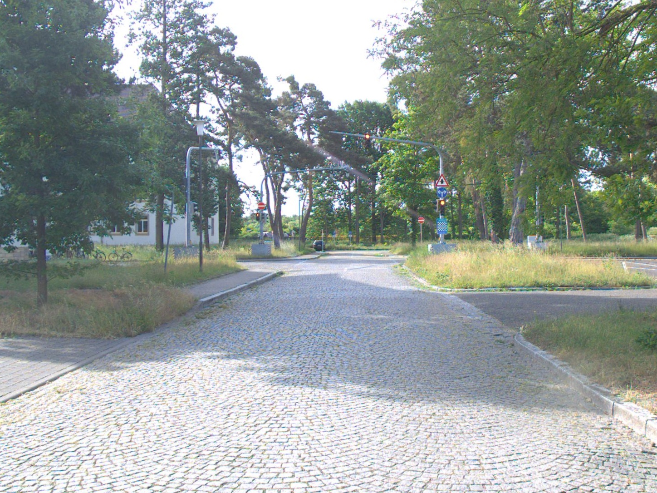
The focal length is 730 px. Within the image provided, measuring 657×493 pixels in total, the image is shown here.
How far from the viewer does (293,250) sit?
6633cm

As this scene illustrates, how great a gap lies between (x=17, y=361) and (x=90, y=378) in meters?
1.91

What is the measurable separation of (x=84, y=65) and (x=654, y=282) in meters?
17.6

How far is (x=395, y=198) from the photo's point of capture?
2837 inches

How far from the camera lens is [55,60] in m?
14.8

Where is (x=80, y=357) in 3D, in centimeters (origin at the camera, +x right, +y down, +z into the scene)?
(-352, 150, 1070)

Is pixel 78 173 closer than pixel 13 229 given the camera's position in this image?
Yes

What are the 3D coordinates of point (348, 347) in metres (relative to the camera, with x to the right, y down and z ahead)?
(0.28, 1.37, 10.42)

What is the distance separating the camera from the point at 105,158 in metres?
15.2

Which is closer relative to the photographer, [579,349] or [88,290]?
[579,349]

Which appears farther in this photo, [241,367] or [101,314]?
[101,314]

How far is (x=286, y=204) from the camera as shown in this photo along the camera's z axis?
79.8m

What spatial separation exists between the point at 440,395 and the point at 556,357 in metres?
2.61

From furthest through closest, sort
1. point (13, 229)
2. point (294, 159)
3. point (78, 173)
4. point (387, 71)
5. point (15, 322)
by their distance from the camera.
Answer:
1. point (294, 159)
2. point (13, 229)
3. point (78, 173)
4. point (15, 322)
5. point (387, 71)

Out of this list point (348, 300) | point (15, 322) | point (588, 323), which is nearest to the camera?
point (588, 323)

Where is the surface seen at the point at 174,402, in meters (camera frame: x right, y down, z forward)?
(-1.49, 1.44, 7.19)

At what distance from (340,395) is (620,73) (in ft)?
22.7

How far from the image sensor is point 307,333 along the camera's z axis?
12076 mm

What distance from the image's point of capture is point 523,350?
10432mm

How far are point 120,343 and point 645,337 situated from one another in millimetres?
7943

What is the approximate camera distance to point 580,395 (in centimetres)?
752

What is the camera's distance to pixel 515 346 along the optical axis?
11.0 meters

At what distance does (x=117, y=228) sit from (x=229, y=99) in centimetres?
4451
